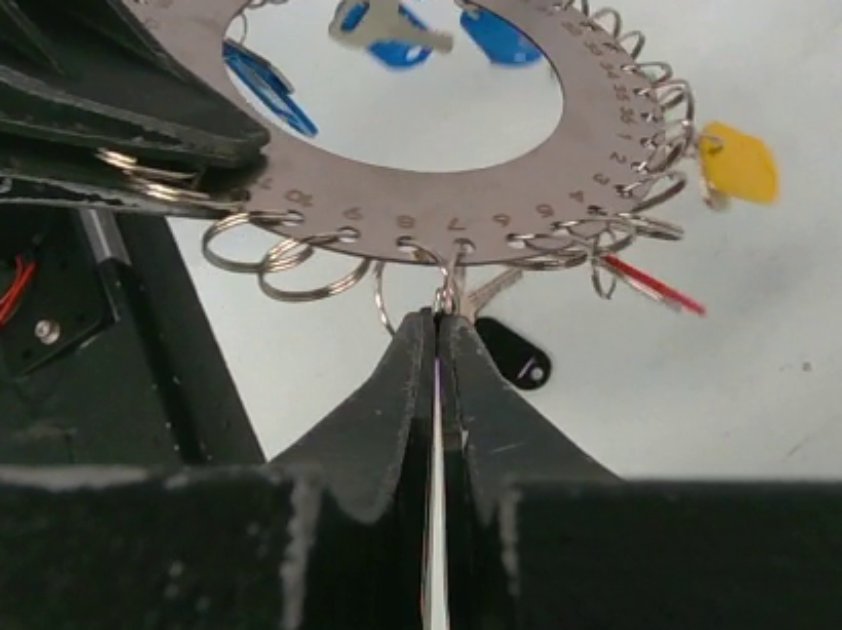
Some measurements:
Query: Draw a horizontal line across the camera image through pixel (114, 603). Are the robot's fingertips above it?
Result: yes
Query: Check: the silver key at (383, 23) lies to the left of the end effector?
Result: yes
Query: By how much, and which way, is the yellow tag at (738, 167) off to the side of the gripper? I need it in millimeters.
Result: right: 148 mm
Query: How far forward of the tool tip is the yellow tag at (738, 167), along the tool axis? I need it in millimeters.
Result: 199 mm
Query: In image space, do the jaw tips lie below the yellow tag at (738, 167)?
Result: yes
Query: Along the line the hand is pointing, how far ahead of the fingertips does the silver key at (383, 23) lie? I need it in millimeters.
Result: 118 mm
